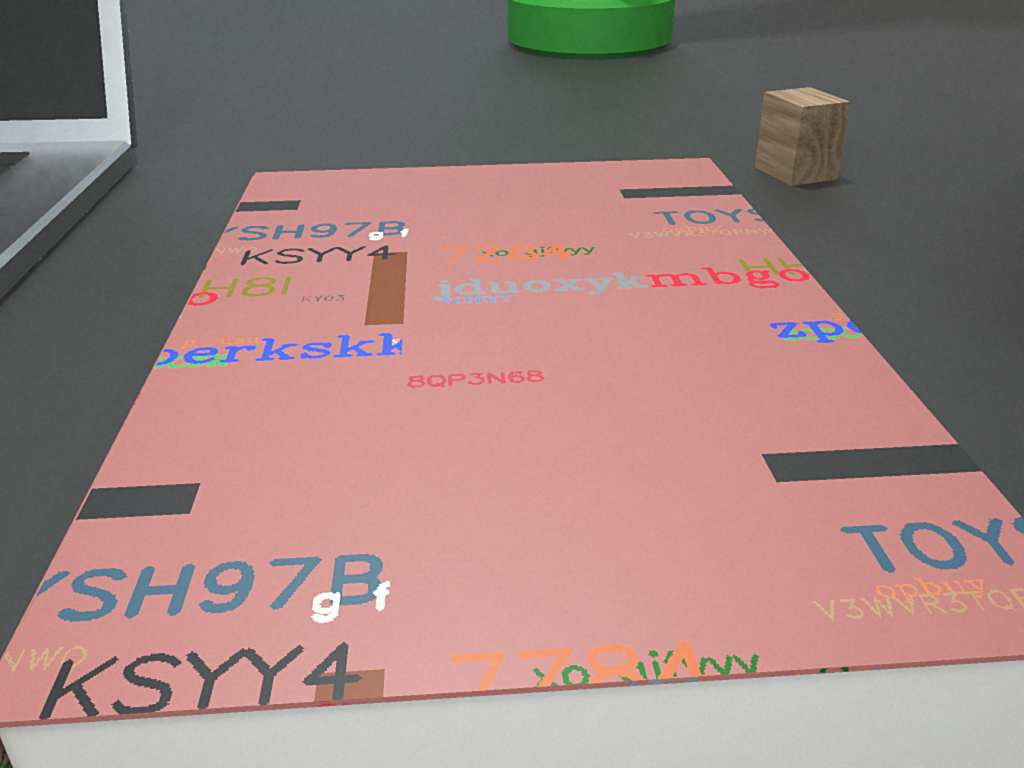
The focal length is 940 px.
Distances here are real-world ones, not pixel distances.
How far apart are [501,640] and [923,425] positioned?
0.301 feet

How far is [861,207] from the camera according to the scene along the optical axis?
0.361 metres

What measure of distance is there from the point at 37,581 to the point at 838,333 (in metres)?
0.170

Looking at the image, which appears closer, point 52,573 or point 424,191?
point 52,573

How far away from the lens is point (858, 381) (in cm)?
18.3

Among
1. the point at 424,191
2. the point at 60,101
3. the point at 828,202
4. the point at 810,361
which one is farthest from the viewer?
the point at 60,101

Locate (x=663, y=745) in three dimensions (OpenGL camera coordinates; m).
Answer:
(0.021, -0.050, -0.129)

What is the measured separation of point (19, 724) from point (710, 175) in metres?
0.242

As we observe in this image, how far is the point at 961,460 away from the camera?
0.160m

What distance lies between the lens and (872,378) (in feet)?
0.604

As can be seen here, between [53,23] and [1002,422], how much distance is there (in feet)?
1.289

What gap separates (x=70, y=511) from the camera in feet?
0.662

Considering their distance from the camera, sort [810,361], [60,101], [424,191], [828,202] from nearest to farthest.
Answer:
[810,361] → [424,191] → [828,202] → [60,101]

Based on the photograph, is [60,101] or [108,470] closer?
[108,470]

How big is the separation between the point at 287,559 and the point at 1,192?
0.913 ft

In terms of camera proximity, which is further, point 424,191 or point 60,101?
point 60,101

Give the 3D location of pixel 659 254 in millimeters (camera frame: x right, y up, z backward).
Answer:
(38, 33, -239)

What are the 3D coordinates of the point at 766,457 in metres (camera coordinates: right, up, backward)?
(0.044, -0.013, -0.161)

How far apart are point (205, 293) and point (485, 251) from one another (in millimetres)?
70

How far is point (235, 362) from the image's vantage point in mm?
192

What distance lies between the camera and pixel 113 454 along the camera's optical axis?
164 mm

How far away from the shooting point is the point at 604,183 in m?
0.289

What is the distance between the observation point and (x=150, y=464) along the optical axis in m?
0.161
